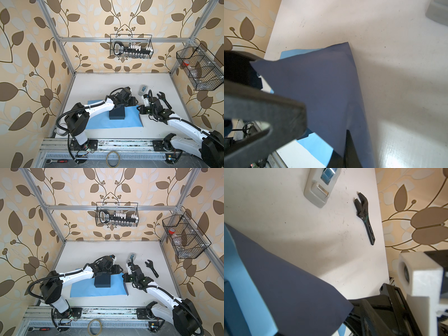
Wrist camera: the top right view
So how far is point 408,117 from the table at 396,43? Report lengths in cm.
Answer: around 12.4 centimetres
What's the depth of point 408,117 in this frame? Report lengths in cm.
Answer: around 14.1 centimetres
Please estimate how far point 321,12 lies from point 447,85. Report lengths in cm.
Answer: around 37.4 centimetres
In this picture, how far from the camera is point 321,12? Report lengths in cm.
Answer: around 32.6 centimetres
